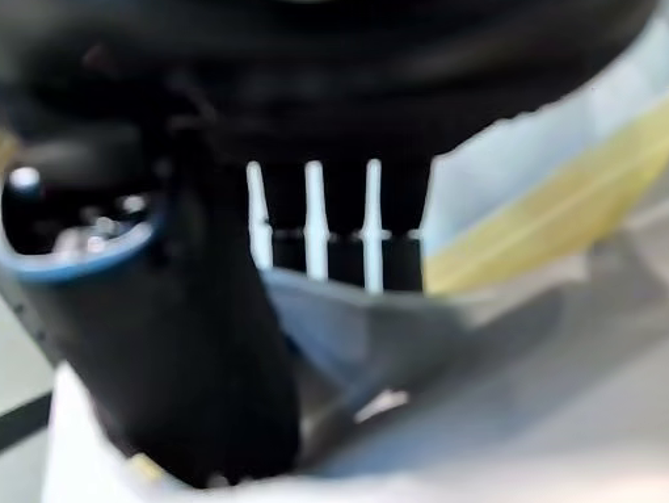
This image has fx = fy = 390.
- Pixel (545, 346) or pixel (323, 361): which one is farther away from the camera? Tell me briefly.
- Of pixel (545, 346) and pixel (323, 361), the one sitting further away is pixel (323, 361).
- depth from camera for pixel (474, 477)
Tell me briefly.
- Seen from the camera, pixel (474, 477) lies at a depth of 5.7 cm.
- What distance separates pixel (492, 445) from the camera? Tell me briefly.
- The z-distance from the camera to pixel (492, 445) is 6.1 cm.
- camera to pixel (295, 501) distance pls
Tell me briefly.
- The distance between the lens and pixel (295, 501) is 6.3 cm.
